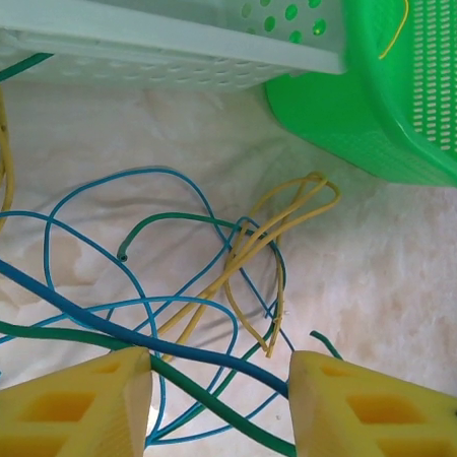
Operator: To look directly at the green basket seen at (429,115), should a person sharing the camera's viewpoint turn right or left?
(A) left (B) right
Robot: B
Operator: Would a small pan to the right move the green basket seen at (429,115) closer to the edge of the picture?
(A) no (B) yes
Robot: A
